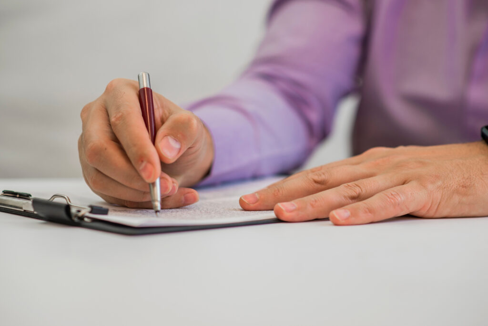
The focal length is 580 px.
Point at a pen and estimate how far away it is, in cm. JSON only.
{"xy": [150, 130], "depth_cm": 53.1}
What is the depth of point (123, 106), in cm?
53.7
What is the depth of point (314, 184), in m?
0.60
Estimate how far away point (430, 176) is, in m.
0.56
